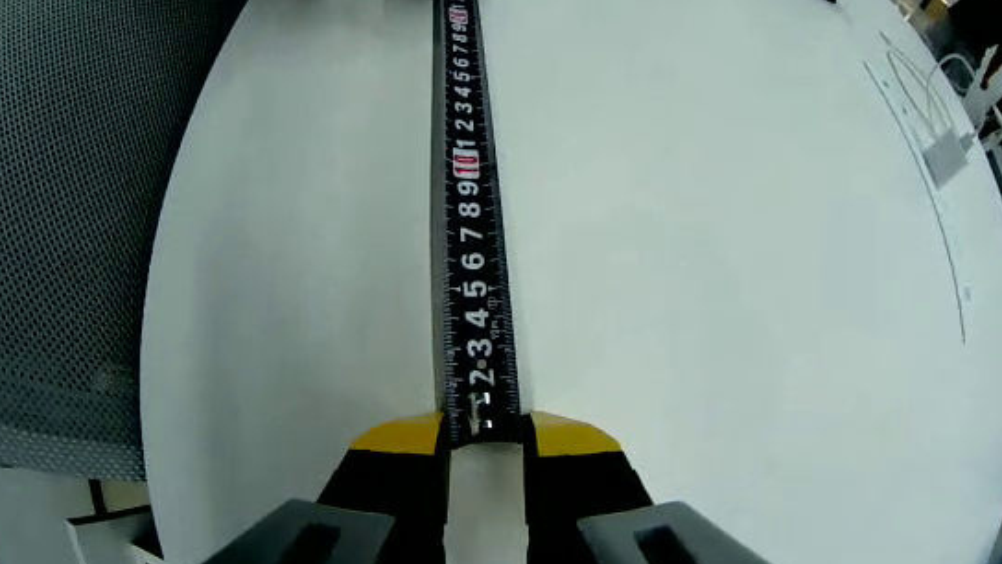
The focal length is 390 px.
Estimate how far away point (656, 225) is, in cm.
15.2
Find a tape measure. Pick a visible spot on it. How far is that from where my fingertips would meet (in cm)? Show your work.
Where the fingertips would meet: pixel (485, 410), depth ≈ 12.5 cm
Tape measure: pixel (472, 299), depth ≈ 12.8 cm
Ahead = object depth − fingertip depth = 12.8 − 12.5 = 0.3 cm
Right of the fingertips ≈ -0.4 cm
Down from the fingertips ≈ -4.0 cm
Distance = √(ahead² + right² + down²) = √(0.3² + (-0.4)² + (-4.0)²) = 4.0 cm
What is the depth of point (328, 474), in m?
0.116
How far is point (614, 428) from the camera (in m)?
0.123
